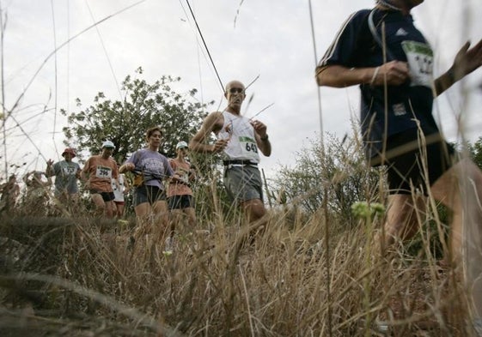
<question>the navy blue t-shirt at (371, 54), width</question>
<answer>1.8 feet or so.</answer>
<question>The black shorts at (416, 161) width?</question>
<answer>About 1.1 feet, judging by the image.</answer>
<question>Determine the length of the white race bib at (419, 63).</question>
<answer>It's about 0.7 feet long.</answer>
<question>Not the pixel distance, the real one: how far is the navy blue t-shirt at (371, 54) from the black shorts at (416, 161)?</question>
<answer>That's roughly 2.1 feet.</answer>
